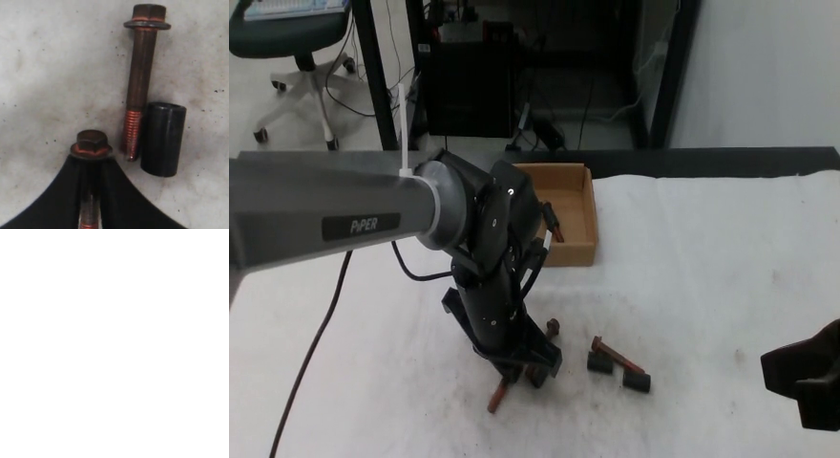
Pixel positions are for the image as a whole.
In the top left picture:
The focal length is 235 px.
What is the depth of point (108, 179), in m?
0.090
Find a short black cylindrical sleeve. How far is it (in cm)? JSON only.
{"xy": [163, 139], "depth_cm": 11.1}
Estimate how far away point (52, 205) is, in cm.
7.2
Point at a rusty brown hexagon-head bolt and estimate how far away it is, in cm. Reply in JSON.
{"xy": [91, 144], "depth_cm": 11.0}
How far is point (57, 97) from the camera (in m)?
0.116
